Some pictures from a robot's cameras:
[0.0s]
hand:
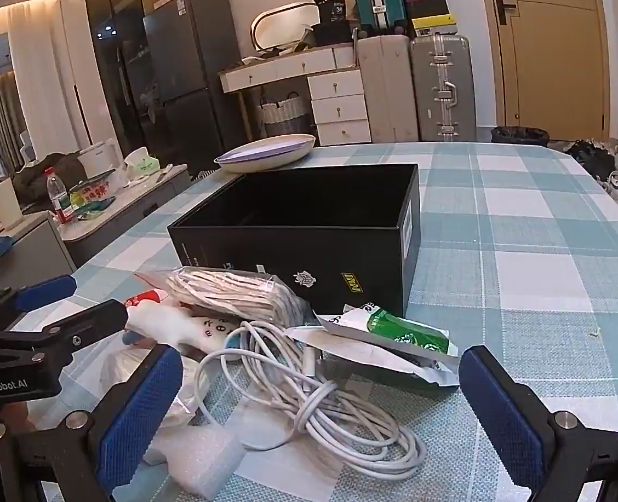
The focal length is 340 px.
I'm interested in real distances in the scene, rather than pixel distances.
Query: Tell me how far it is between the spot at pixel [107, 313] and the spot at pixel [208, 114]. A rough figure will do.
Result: about 2.4 m
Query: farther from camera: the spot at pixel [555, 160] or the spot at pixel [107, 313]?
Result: the spot at pixel [555, 160]
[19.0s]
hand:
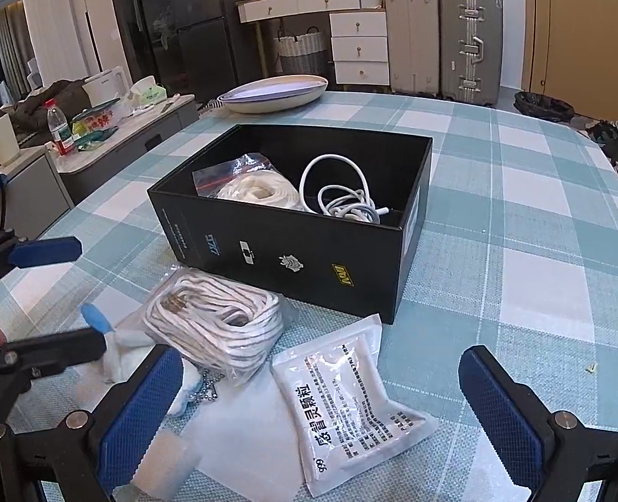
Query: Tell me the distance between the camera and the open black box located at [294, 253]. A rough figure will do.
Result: about 0.2 m
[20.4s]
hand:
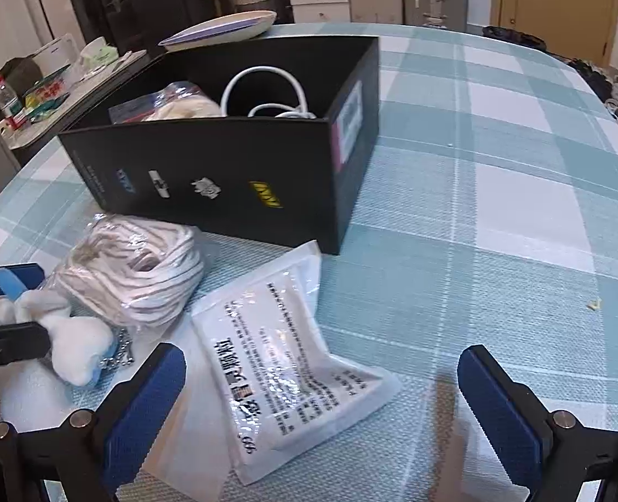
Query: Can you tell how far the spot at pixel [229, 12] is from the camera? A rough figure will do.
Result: about 1.9 m
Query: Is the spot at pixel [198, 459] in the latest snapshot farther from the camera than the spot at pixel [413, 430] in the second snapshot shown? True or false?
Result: false
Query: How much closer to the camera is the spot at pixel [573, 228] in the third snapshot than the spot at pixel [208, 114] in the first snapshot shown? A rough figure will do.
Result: 2.1 m
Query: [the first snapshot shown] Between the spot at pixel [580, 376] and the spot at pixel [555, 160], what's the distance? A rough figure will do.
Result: about 0.4 m
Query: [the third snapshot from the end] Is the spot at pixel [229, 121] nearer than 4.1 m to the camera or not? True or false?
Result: true
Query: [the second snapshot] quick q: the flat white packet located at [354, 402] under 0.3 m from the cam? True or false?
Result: true
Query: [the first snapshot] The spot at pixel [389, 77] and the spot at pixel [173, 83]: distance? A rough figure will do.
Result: about 1.6 m
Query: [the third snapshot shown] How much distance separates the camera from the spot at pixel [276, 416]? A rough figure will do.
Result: about 0.1 m
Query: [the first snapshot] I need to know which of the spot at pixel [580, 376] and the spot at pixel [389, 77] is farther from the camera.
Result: the spot at pixel [389, 77]
